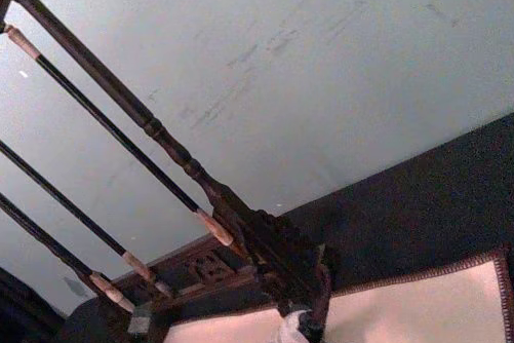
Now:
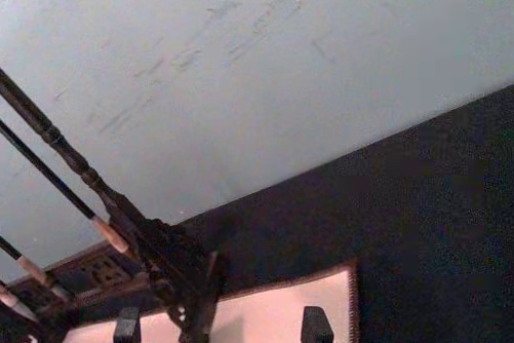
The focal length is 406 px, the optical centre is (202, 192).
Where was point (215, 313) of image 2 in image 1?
[329, 310]
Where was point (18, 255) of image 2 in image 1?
[123, 251]
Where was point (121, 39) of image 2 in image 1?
[213, 28]
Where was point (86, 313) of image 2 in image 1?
[189, 309]
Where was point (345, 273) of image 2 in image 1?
[491, 264]
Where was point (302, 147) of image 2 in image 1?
[416, 125]
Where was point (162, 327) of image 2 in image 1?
[273, 323]
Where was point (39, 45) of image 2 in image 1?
[133, 45]
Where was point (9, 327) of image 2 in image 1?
[115, 322]
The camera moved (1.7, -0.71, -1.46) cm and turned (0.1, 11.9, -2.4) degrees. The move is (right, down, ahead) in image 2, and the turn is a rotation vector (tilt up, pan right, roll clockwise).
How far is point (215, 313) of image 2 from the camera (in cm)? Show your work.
In image 1: (329, 310)
Lens distortion: small
Corrected for the turn = (329, 310) rotated by (-0.1, -11.9, 2.4) degrees = (236, 309)
Parallax in x = 236 - 215 = 21 px
Pixels from centre = 236 - 202 = 34 px
Depth = (focal length * move right - pixels from centre * move ahead) / parallax = (406 * 1.7 - 34 * (-1.46)) / 21 = (690.2 - (-49.64)) / 21 = 739.84 / 21 = 35.2 cm
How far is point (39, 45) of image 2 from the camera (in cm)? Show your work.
In image 1: (133, 45)
Lens distortion: small
Corrected for the turn = (133, 45) rotated by (-0.1, -11.9, 2.4) degrees = (49, 33)
Parallax in y = 33 - 45 = -12 px
Pixels from centre = 33 - 192 = -159 px
Depth = (focal length * move down - pixels from centre * move ahead) / parallax = (406 * (-0.71) - (-159) * (-1.46)) / (-12) = (-288.26 - 232.14) / (-12) = -520.4 / (-12) = 43.4 cm
